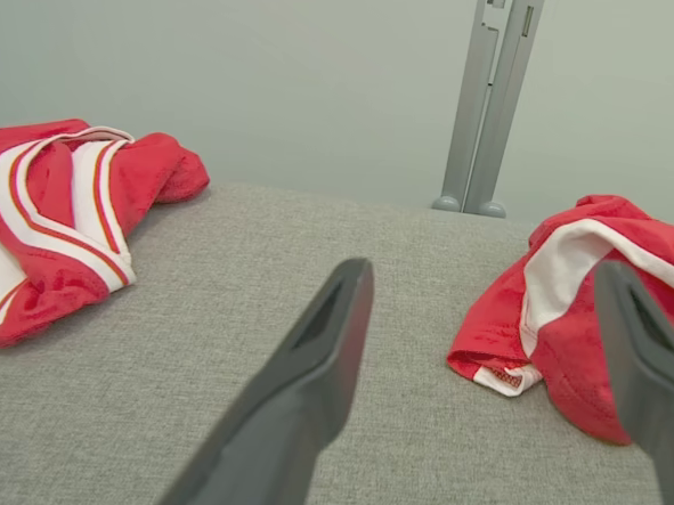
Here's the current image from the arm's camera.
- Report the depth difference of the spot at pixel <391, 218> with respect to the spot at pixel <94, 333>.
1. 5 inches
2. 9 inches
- 1.
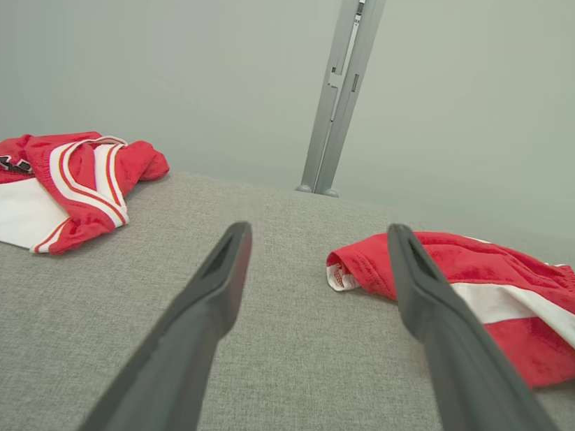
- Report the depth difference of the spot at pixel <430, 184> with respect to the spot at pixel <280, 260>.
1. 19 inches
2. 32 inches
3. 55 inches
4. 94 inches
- 1.
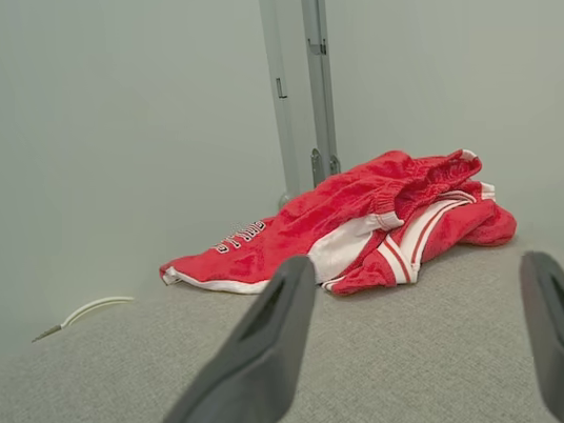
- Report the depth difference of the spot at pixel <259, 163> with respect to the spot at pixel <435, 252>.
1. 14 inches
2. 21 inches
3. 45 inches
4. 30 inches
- 2.
